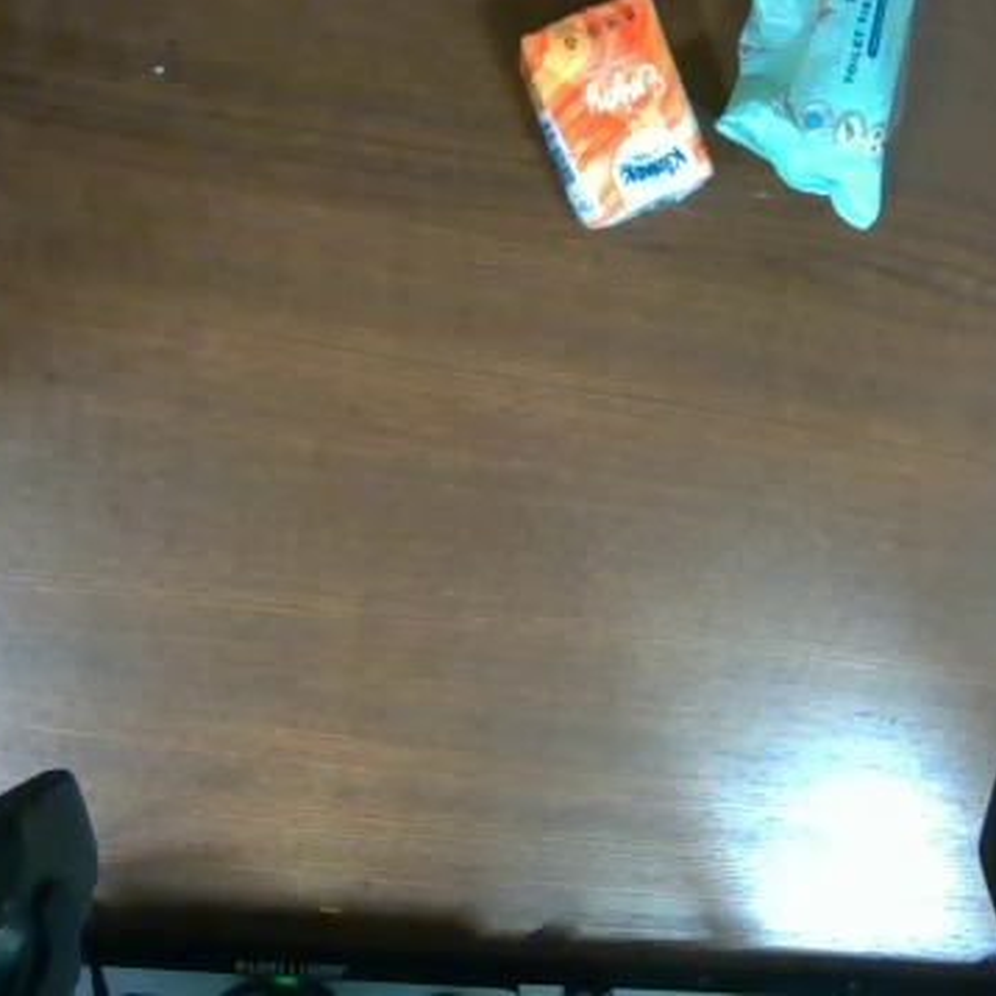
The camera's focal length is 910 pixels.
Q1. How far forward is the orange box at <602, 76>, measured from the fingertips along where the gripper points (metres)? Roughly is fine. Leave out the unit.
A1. 0.31

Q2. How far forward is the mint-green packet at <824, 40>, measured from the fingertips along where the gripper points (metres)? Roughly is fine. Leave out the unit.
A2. 0.31

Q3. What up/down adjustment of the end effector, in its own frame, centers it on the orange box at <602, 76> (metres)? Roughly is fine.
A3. 0.07 up

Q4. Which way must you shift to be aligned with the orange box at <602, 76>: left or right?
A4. right

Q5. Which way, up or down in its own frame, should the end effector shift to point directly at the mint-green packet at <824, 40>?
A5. up

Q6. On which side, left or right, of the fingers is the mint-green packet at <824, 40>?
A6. right

